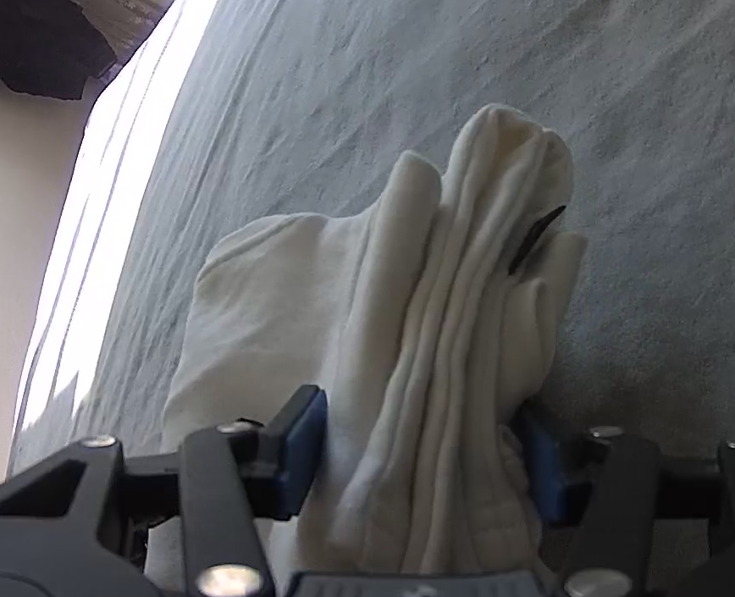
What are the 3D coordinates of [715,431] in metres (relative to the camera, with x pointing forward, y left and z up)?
(0.175, -0.110, -0.044)

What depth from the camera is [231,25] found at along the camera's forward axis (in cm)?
84.3

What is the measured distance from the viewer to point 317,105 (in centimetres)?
49.6

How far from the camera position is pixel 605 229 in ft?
0.779

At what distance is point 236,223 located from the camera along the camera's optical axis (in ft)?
1.800

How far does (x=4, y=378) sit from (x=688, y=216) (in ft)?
7.217

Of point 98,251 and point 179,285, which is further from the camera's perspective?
point 98,251

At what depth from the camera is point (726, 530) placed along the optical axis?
2.52 inches

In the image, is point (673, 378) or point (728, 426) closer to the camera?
point (728, 426)

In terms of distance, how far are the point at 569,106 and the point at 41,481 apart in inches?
10.58

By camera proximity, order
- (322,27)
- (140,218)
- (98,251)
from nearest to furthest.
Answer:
(322,27) < (140,218) < (98,251)

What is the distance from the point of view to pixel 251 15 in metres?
0.778

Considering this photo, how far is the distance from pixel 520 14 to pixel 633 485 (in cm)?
31.2

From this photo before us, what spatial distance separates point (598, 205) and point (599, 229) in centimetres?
1.1

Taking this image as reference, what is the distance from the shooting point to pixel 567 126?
272mm

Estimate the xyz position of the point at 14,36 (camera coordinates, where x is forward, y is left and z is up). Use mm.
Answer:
(2063, 1428, 999)

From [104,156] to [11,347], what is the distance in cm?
97.4

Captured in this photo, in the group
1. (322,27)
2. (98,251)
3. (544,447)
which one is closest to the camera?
(544,447)

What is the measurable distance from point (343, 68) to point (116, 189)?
0.781 meters

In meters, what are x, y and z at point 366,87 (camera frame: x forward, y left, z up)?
(0.441, 0.002, 0.153)

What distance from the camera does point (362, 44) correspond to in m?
0.471

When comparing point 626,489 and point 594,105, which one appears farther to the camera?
point 594,105

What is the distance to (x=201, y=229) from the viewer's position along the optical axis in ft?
2.041
